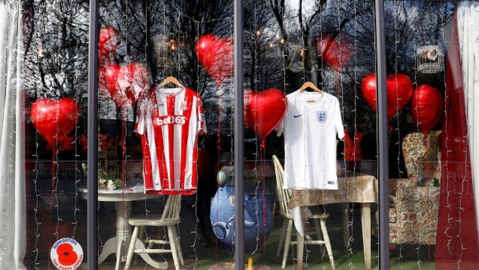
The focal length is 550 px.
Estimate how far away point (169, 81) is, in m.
4.137
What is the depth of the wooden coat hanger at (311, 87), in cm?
419.5
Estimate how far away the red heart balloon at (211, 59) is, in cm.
407.0
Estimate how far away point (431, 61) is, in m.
4.184
